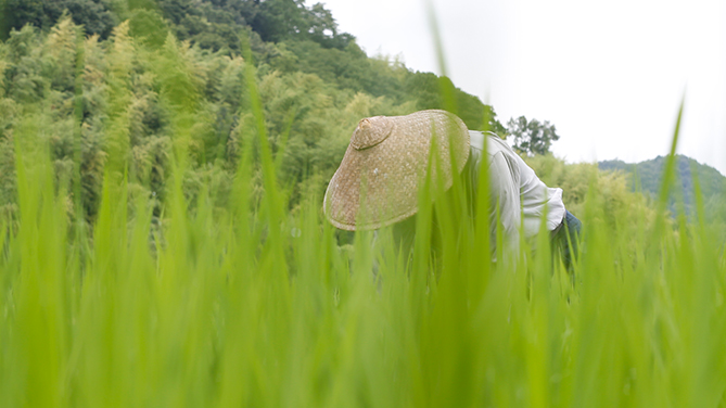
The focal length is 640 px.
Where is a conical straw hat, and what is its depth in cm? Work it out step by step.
Position in the image: (393, 167)
Opposite edges: (327, 216), (458, 118)
Size in pixels = √((458 − 327)² + (216 − 118)²) = 164 px
Actual size ≈ 41.6 cm
Distance = focal length × actual size ÷ size in pixels = 640 × 41.6 ÷ 164 = 162.3 cm
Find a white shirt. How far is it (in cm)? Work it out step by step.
Position in the image: (514, 190)
Opposite edges: (475, 131), (539, 230)
Size in pixels = √((539 − 475)² + (230 − 131)²) = 118 px
Actual size ≈ 36.2 cm
Distance = focal length × actual size ÷ size in pixels = 640 × 36.2 ÷ 118 = 196.3 cm
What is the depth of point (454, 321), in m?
0.50
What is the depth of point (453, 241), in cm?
51.4
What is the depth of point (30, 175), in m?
0.75
